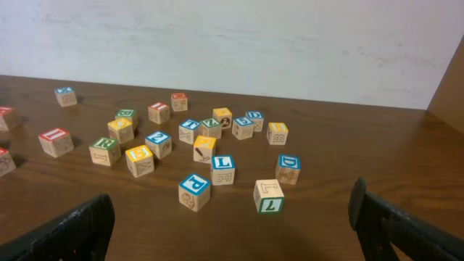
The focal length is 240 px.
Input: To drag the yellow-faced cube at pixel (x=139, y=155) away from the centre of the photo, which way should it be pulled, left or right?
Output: left
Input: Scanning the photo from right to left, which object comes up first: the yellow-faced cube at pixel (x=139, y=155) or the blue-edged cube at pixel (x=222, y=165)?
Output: the blue-edged cube
